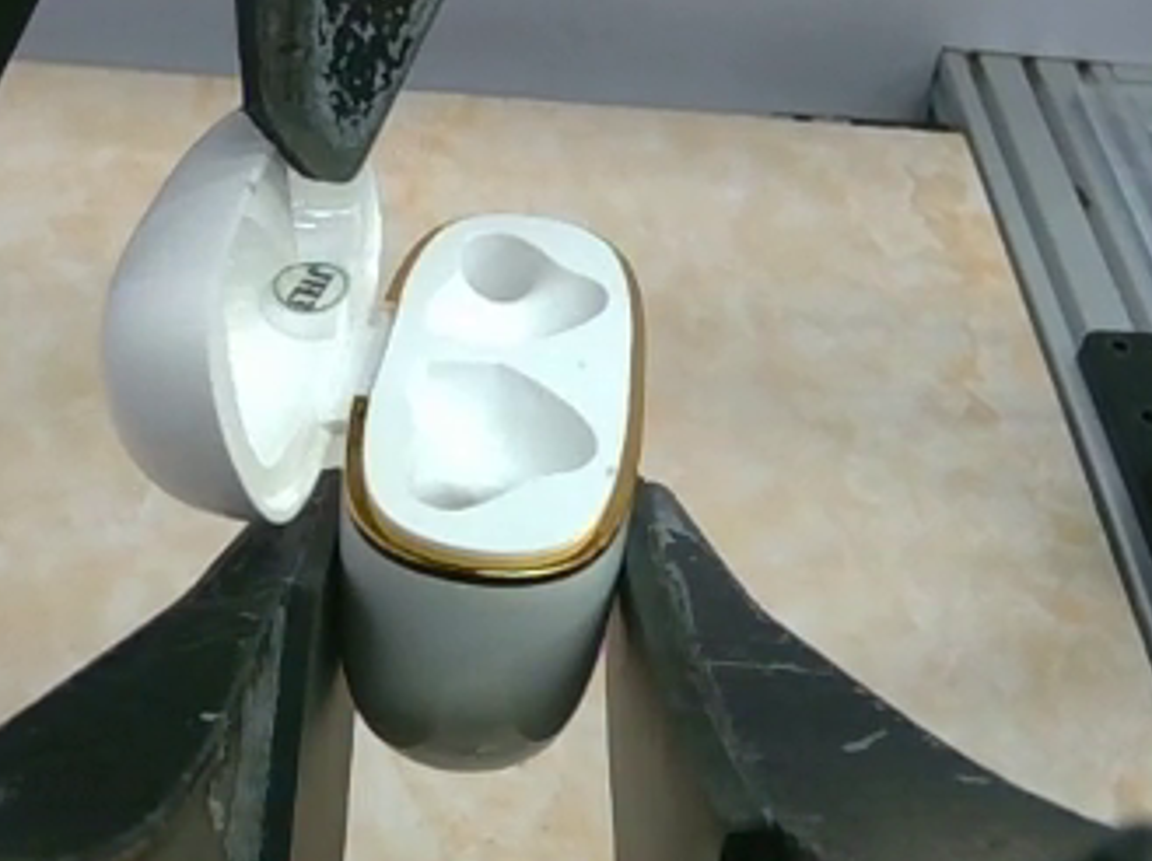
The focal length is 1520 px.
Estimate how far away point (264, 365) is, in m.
0.12
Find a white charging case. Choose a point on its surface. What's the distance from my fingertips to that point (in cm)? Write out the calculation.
Where the fingertips would meet: at (472, 522), depth ≈ 14.9 cm
White charging case: at (453, 376), depth ≈ 12.2 cm
Ahead = object depth - fingertip depth = 12.2 - 14.9 = -2.7 cm
Right of the fingertips ≈ -0.2 cm
Down from the fingertips ≈ -1.5 cm
Distance = √(ahead² + right² + down²) = √((-2.7)² + (-0.2)² + (-1.5)²) = 3.1 cm
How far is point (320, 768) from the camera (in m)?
0.11
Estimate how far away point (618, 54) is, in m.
0.80
